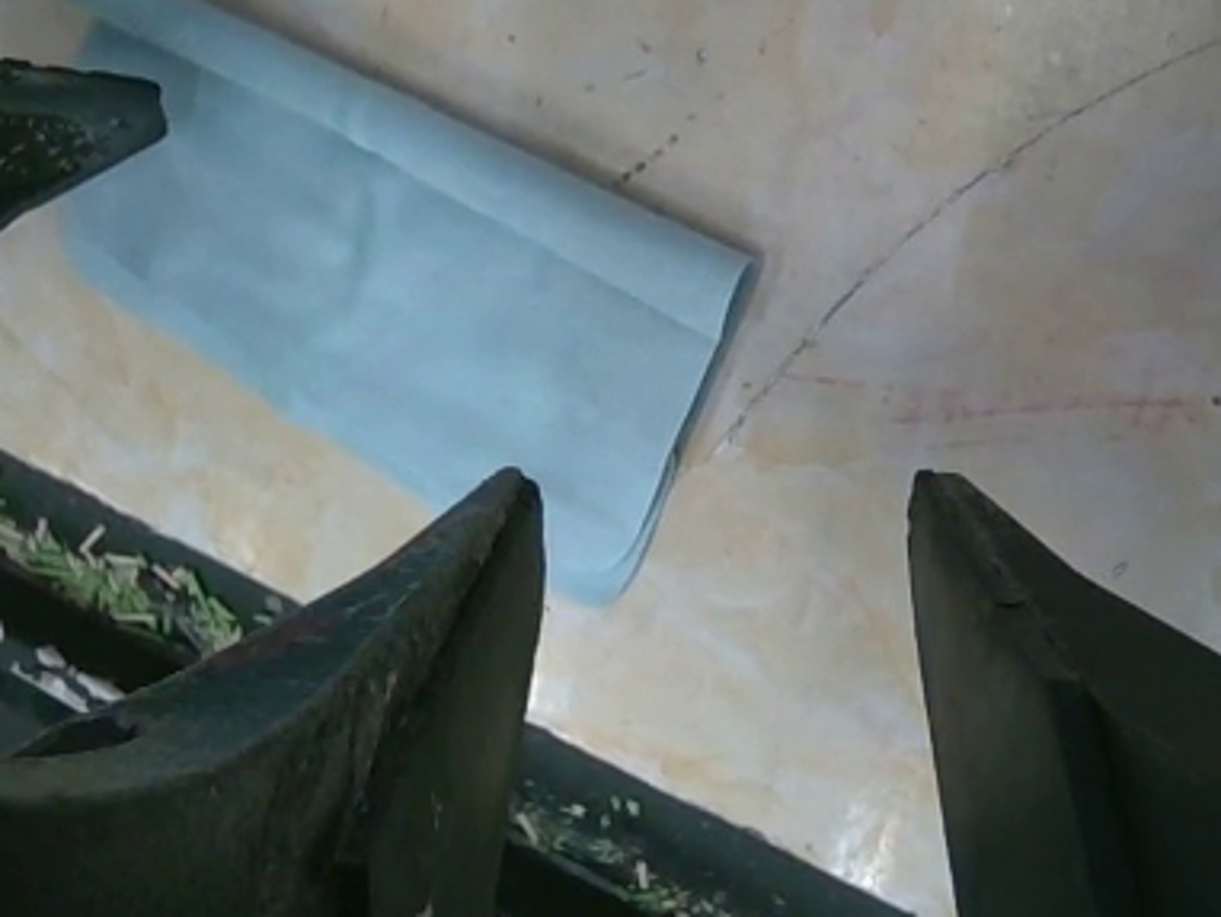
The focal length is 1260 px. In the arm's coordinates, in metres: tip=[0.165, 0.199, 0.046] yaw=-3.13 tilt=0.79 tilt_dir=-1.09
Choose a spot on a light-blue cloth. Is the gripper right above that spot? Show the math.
Light-blue cloth: at (449, 305)
Going straight down, the gripper lands at: (845, 418)
Offset right in the picture ≈ -0.068 m
Offset up in the picture ≈ 0.012 m
Picture right, in the arm's axes = (cos(yaw), sin(yaw)) = (cos(-3.13), sin(-3.13)) = (-1.000, -0.012)
Picture up, in the arm's axes = (-sin(yaw), cos(yaw)) = (0.012, -1.000)
Move = offset right × picture right + offset up × picture up = -0.068 × (-1.000, -0.012) + 0.012 × (0.012, -1.000) = (0.068, -0.011) m
Goal = tip + move = (0.165, 0.199) + (0.068, -0.011) = (0.233, 0.188) m
Distance to move = √(0.068² + (-0.011)²) = 0.069 m
Lined up (within 0.02 m)? 0.069 ≥ 0.02, so no
